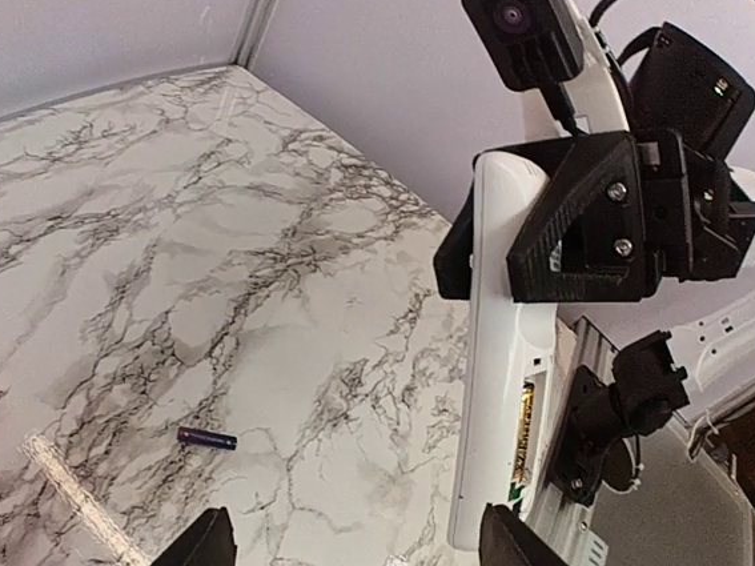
Scanning the photo from left to right, which object comes up first: the remote seen at [503, 369] or the loose dark battery seen at [207, 438]?

the loose dark battery

Someone ordered these by distance from the lens, farthest first: the loose dark battery seen at [207, 438], then the remote seen at [503, 369]. Is that wrong or correct?

correct

After spinning the image half a turn, is the remote seen at [503, 369] on the left-hand side?

yes

Would you agree or disagree with calling it a mistake to say the loose dark battery seen at [207, 438] is right of the gripper from the camera's view?

agree

